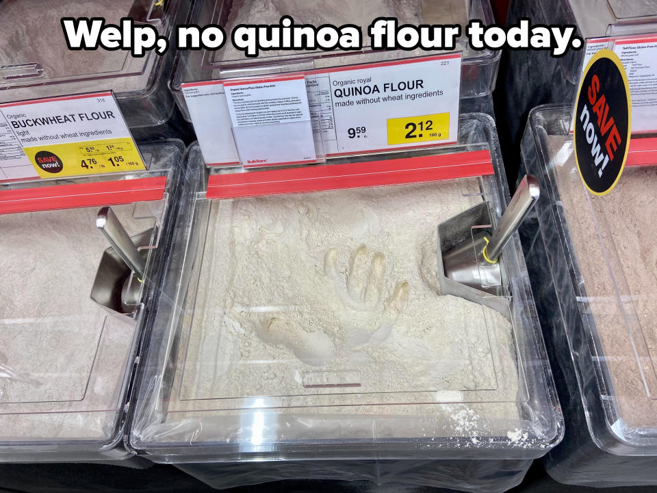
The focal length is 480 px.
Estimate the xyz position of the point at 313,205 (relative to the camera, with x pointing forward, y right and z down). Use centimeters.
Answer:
(86, -3, -7)

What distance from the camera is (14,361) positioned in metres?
0.78

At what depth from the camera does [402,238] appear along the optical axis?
817 millimetres

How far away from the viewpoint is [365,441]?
637 mm

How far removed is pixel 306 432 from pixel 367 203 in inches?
15.8

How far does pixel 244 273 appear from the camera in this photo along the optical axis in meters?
0.81

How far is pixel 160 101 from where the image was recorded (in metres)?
0.88

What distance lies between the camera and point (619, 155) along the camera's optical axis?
602 millimetres

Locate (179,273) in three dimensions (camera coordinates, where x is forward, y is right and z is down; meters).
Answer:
(0.82, -0.25, 0.05)

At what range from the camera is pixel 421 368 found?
69 centimetres

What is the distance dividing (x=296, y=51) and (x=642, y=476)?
2.77 feet

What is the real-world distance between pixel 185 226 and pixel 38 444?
40cm

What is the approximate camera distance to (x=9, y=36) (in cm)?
100

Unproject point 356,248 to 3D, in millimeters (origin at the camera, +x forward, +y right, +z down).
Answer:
(815, 47, 3)

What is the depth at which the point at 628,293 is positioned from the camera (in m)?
0.71

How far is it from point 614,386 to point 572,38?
536mm

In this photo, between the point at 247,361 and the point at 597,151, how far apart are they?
59cm

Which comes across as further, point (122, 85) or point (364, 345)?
point (122, 85)

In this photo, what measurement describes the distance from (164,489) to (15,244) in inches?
21.0

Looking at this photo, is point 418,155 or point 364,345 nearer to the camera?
point 364,345

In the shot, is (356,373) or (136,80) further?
(136,80)
